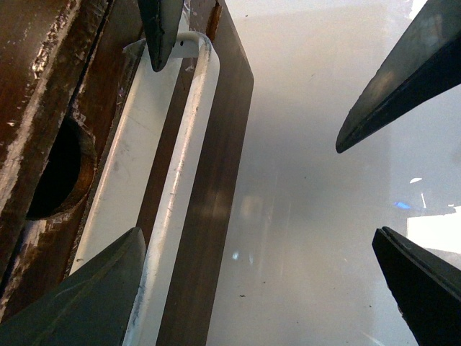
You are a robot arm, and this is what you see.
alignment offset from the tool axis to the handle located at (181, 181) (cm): left by 3.0, then up by 0.6
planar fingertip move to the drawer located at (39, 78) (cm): left by 7.5, then up by 4.7
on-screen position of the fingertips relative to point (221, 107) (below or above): below
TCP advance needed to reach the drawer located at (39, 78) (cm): 2.3
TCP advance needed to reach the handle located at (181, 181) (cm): 2.3
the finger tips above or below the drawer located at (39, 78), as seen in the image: below
